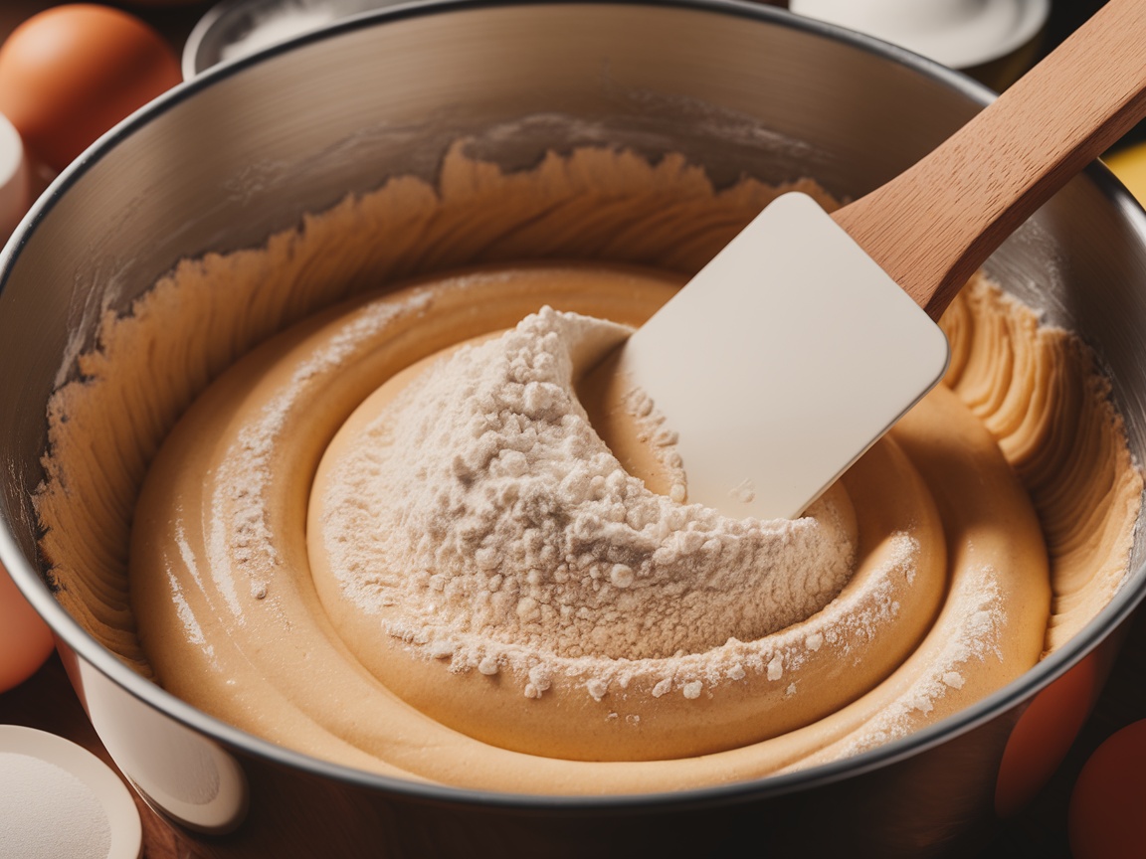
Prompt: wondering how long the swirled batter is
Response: 21 centimetres

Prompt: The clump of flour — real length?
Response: 9 centimetres

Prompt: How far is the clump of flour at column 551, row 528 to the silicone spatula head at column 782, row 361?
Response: 6 centimetres

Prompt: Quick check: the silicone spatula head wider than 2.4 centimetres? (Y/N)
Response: Y

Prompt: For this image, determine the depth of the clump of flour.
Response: 29 centimetres

